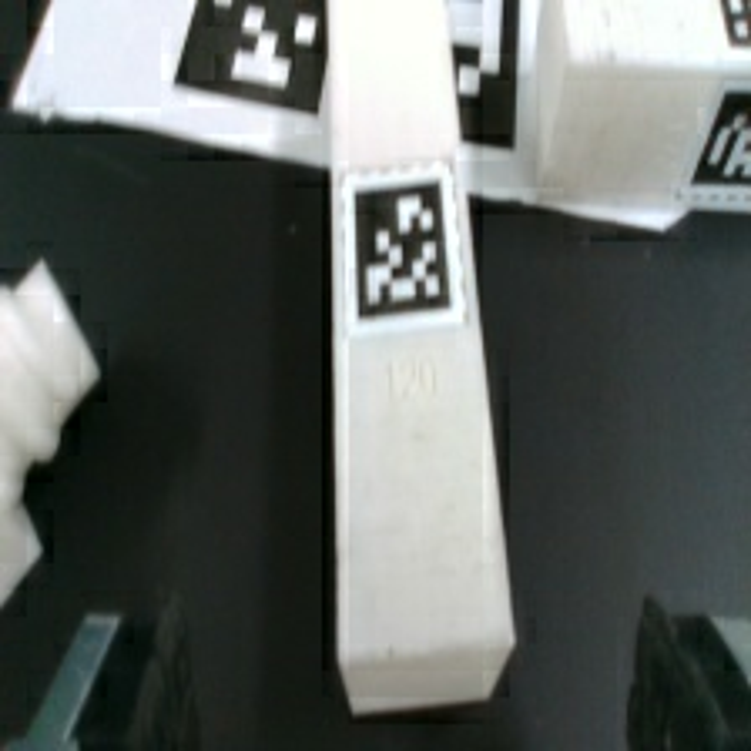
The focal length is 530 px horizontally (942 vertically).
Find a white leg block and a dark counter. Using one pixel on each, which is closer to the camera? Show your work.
White leg block: pixel (417, 403), depth ≈ 10.3 cm
Dark counter: pixel (202, 504), depth ≈ 13.0 cm
Depths: 10.3 < 13.0
Closer: white leg block
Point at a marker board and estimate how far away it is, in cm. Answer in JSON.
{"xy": [269, 51], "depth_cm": 17.3}
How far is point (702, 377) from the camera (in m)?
0.136
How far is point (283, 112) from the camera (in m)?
0.165
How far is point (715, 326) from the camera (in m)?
0.140
